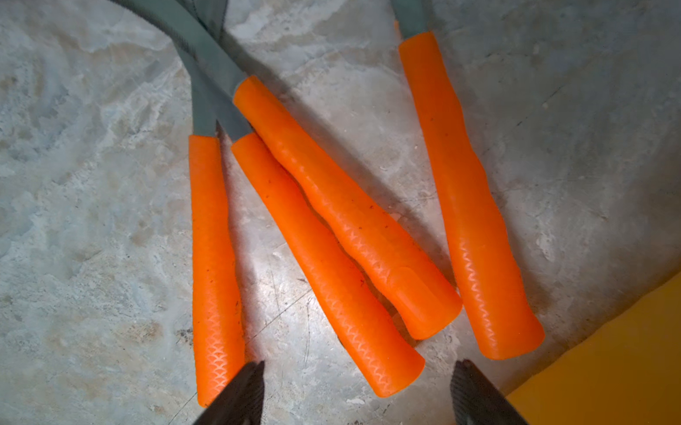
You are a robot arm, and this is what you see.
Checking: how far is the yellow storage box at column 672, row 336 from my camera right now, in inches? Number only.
4
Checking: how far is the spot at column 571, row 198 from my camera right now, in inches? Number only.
5
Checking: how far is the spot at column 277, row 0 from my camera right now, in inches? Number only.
5
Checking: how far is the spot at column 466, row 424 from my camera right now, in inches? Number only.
3
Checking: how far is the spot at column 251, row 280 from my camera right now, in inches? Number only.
7
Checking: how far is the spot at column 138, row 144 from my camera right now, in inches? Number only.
6
